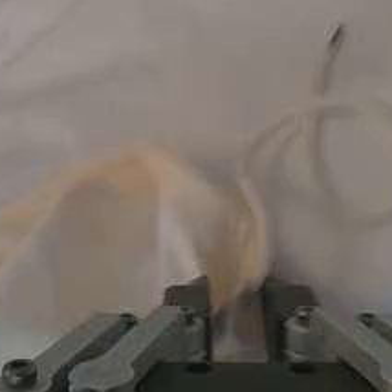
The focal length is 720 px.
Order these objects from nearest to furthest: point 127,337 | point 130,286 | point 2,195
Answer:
point 127,337, point 130,286, point 2,195

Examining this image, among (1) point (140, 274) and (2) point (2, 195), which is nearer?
(1) point (140, 274)

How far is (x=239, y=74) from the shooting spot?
31.8 centimetres

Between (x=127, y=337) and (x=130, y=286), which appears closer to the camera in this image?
(x=127, y=337)

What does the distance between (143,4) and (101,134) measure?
3.71 inches

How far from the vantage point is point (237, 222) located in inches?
10.01

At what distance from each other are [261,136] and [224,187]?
2.6 cm

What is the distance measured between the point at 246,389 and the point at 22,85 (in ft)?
1.132

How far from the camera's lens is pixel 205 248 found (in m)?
0.248

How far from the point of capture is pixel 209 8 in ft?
1.182

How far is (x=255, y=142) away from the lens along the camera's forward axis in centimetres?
28.6

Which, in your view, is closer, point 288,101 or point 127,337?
point 127,337

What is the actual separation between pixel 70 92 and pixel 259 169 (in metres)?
0.160

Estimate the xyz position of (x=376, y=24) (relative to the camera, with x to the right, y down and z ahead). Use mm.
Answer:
(73, -69, 283)

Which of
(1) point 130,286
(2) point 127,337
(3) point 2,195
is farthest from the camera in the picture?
(3) point 2,195

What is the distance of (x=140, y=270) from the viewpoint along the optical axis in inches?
10.27

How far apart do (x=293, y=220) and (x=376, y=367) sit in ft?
0.416

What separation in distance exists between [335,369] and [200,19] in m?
0.251

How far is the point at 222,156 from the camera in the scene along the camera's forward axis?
0.296 m

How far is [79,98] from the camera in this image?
0.389 m

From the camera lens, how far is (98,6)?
1.428 feet

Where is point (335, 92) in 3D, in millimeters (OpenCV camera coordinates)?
(55, -41, 277)

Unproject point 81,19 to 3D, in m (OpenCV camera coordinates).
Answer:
(-0.071, -0.111, 0.440)
